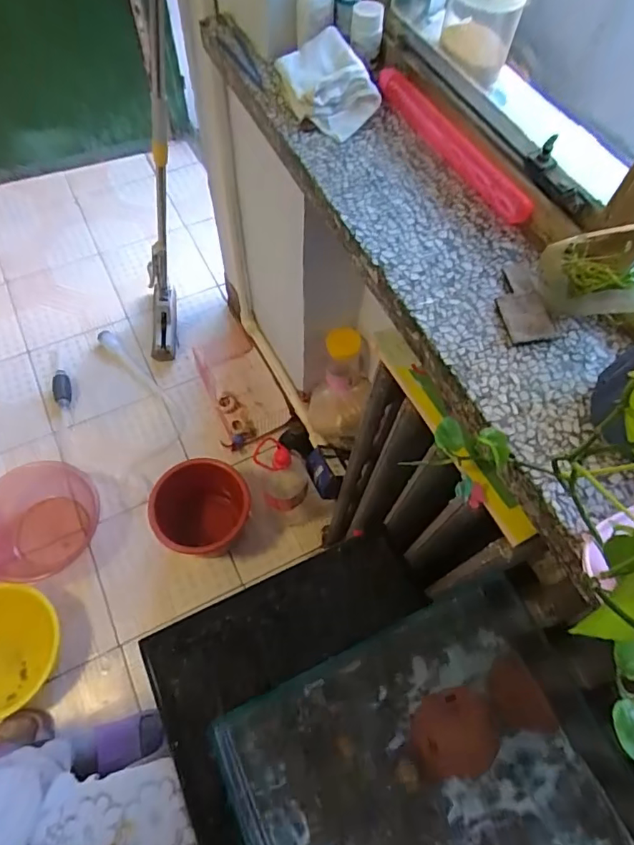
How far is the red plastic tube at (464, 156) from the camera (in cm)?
58.7
